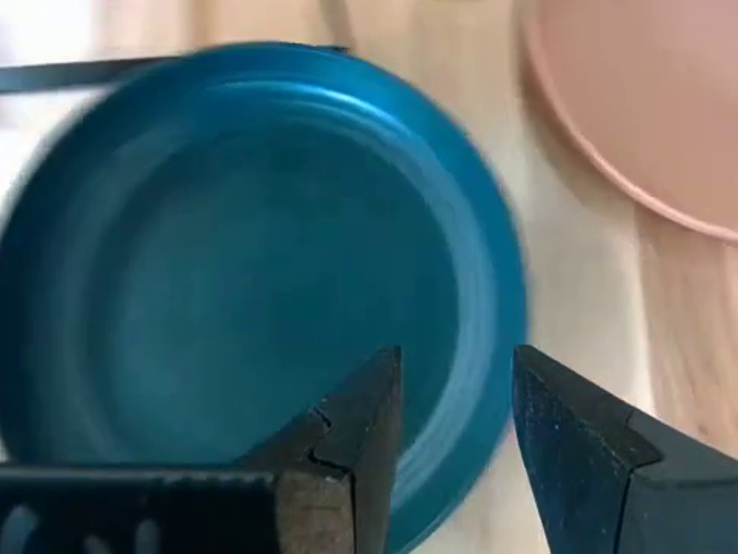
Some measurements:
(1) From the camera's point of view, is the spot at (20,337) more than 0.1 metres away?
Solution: Yes
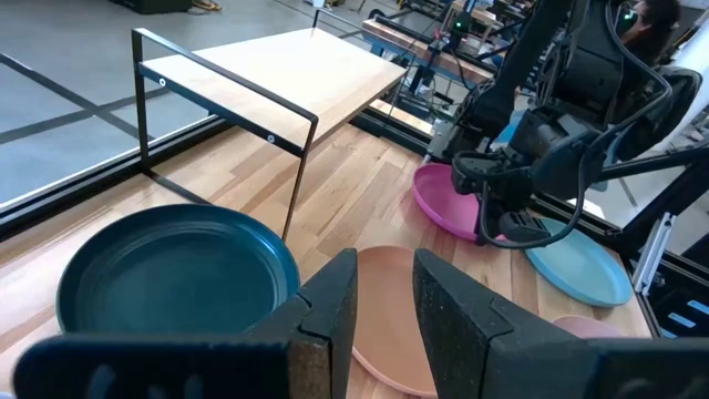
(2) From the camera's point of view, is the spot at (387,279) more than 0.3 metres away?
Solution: Yes
